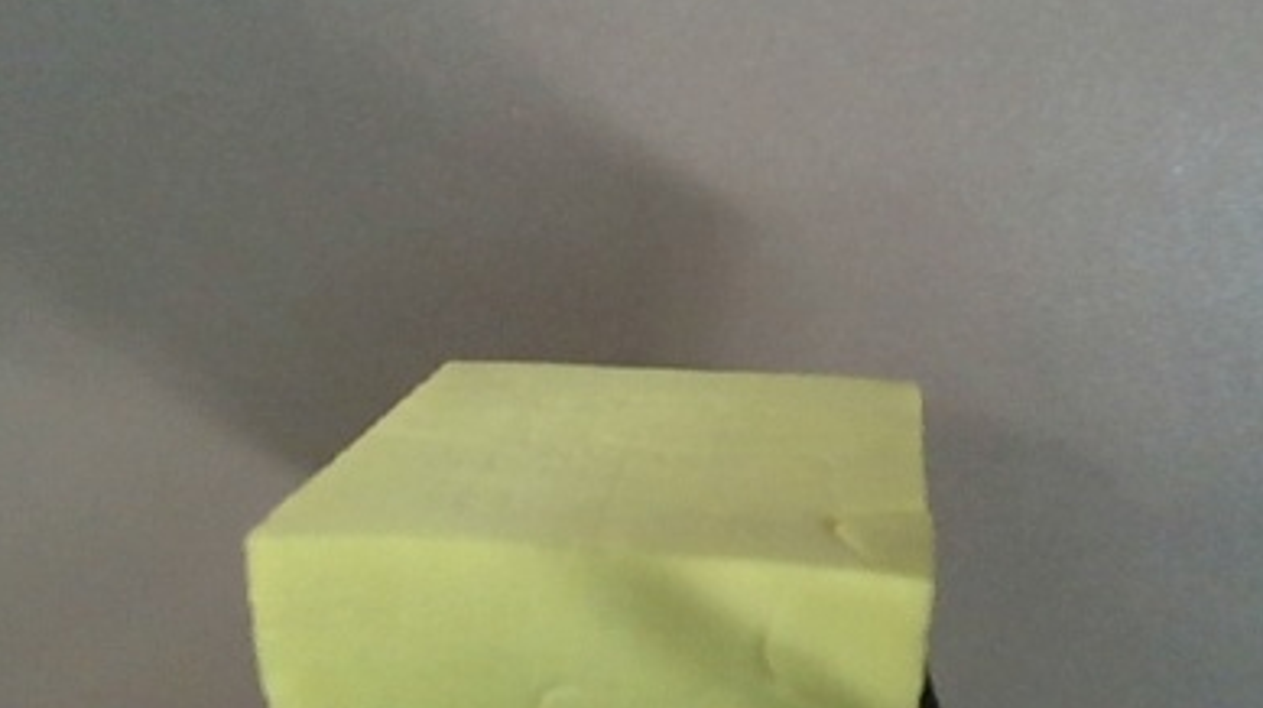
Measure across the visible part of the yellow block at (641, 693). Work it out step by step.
Actual size ≈ 6.2 cm
Endpoints: (267, 693), (917, 693)
Apparent size = 917 - 267 = 650 px
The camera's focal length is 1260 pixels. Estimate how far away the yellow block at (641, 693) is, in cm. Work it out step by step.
Distance from the camera = focal length × actual size / apparent size = 1260 × 6.2 / 650 = 12.0 cm
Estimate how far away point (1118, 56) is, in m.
0.205
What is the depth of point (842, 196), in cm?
21.4
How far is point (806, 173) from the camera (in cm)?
21.3
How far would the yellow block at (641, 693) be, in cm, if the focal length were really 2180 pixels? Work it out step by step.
Distance from the camera = focal length × actual size / apparent size = 2180 × 6.2 / 650 = 20.8 cm
